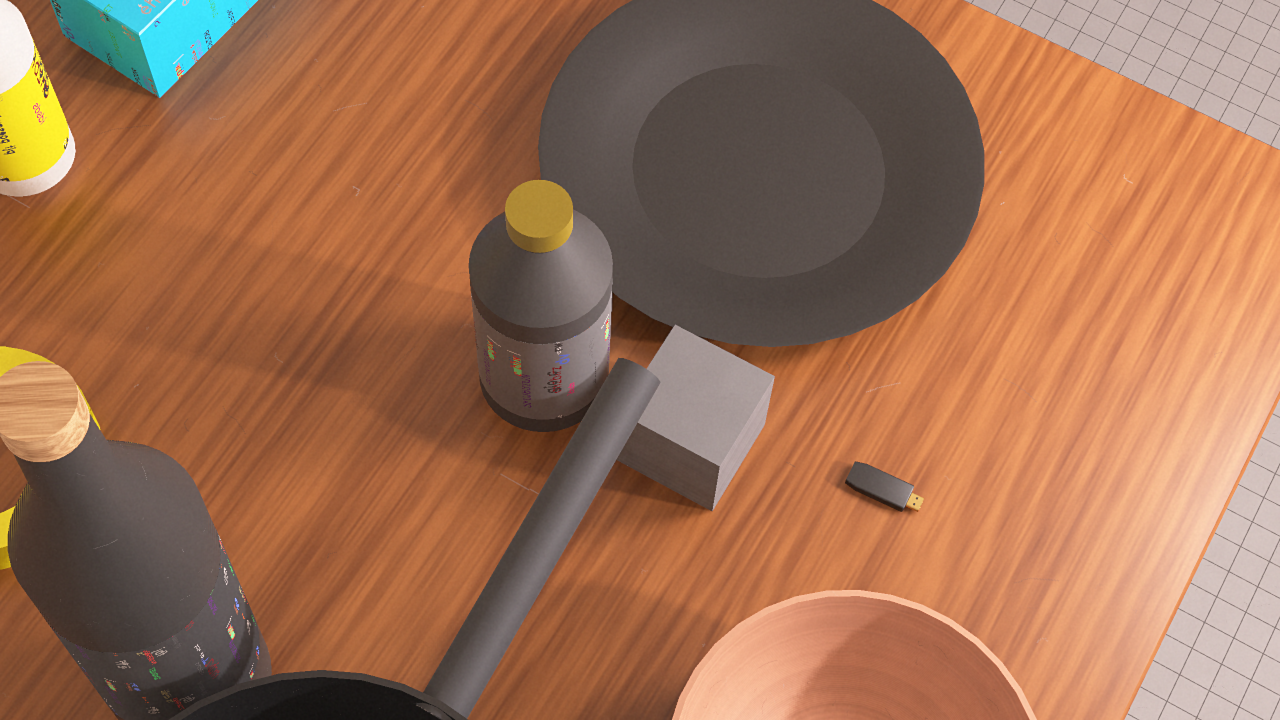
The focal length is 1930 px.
What's the camera's distance to the plate at pixel (766, 163)?
Options: 5763 mm | 1052 mm | 3269 mm | 1855 mm
1052 mm
Not the pixel distance, the real one: how far is the bottle at pixel (121, 556) from pixel (124, 666)?
Options: 51 mm | 137 mm | 84 mm
84 mm
What is the direct line distance between the block at pixel (698, 418) and the plug at pixel (883, 487)?
Options: 182 mm | 65 mm | 109 mm | 304 mm
109 mm
For this image, determine the depth of the bottle at pixel (121, 556).
Options: 1082 mm | 1639 mm | 715 mm
715 mm
In this image, is pixel (747, 129) over 440 mm away from the camera?
Options: Yes | No
Yes
i need the depth for the block at pixel (698, 418)
Options: 1788 mm | 3463 mm | 924 mm
924 mm
